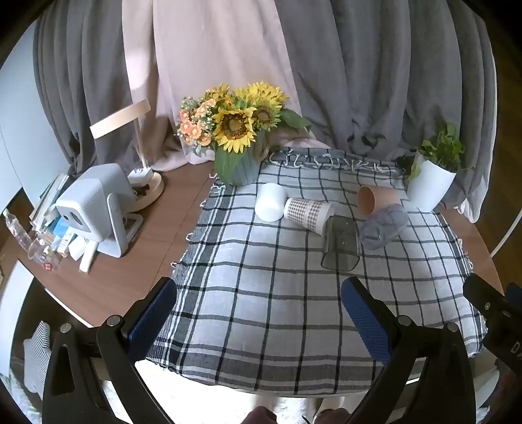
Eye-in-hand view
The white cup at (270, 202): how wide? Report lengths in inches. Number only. 2.4
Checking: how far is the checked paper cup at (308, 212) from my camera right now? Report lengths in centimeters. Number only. 38.1
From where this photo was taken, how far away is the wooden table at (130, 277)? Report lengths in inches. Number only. 13.9
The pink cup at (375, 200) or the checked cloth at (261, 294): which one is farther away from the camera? pink cup
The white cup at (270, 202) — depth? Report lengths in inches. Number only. 16.0
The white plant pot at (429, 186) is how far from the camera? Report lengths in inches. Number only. 15.1
